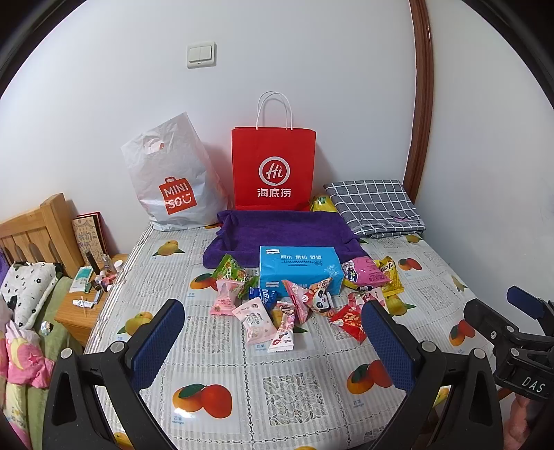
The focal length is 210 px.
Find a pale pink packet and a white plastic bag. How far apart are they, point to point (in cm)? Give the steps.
Pale pink packet: pixel (251, 313), depth ≈ 32.4 cm
White plastic bag: pixel (179, 189), depth ≈ 51.2 cm
Gap across the image ≈ 32.6 cm
Depth gap = 51.2 − 32.4 = 18.8 cm
Straight-line distance = √(gap across the image² + depth gap²) = √(32.6² + 18.8²) = 37.6 cm
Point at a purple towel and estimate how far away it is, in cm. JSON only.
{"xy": [245, 230], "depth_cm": 58.1}
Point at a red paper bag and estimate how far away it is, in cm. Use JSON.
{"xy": [272, 160], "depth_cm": 53.7}
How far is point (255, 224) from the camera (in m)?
0.602
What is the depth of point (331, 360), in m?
0.277
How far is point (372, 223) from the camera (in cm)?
58.6
